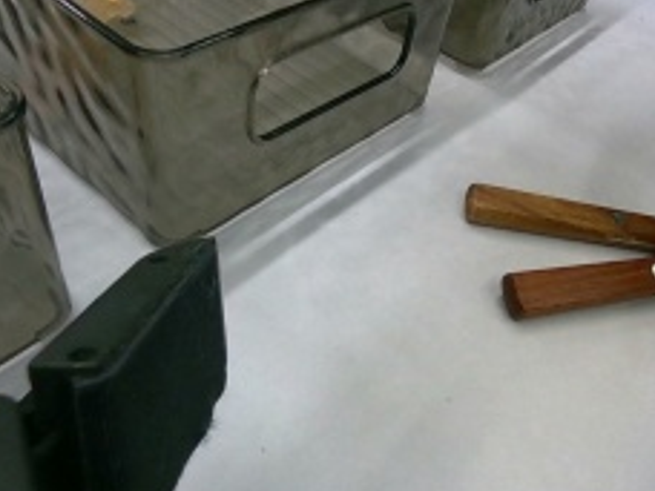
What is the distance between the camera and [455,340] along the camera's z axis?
0.677 ft

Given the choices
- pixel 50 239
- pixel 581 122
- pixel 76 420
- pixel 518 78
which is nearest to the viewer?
pixel 76 420

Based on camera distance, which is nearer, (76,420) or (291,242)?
(76,420)

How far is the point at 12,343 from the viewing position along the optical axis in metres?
0.181

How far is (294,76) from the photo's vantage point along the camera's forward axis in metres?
0.292

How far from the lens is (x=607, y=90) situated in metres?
0.331

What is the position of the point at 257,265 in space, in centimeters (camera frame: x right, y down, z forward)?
(-2.3, 0.7, 21.9)

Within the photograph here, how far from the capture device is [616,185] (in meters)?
0.274

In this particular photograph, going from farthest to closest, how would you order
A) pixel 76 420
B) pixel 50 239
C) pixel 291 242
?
pixel 291 242 → pixel 50 239 → pixel 76 420

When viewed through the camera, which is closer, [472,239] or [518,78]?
[472,239]

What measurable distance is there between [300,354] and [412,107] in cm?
14.1

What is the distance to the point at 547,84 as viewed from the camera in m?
0.325

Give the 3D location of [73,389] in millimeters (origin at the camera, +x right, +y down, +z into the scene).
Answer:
(-25, 14, 66)

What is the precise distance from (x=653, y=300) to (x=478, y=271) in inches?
2.77

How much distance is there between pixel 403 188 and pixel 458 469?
118mm

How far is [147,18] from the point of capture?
313 mm

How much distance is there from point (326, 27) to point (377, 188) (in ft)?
0.239

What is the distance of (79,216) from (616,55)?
0.312 metres

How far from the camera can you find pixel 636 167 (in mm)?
285

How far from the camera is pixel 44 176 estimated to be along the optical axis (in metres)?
0.236

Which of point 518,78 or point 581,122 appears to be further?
point 518,78

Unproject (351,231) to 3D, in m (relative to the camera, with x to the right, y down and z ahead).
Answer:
(0.010, -0.006, 0.235)

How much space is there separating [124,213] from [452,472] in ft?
0.450
